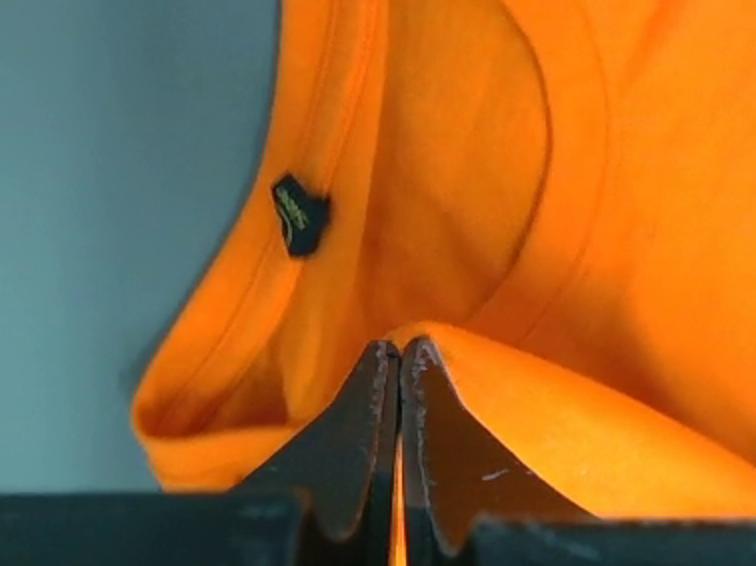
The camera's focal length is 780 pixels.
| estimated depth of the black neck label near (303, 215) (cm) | 18.9 |
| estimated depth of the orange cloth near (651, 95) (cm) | 20.0 |
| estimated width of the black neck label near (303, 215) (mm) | 12 |
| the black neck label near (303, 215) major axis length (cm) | 1.9 |
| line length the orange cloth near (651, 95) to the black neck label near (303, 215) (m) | 0.094 |
